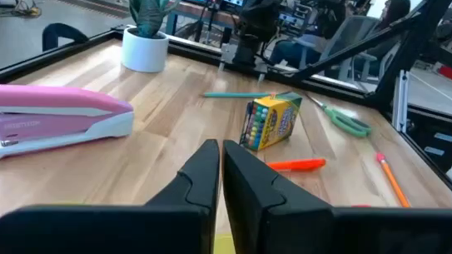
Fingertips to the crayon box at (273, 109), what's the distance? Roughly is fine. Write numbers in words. Thirty centimetres.
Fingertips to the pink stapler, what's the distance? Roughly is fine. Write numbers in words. Twenty-six centimetres.
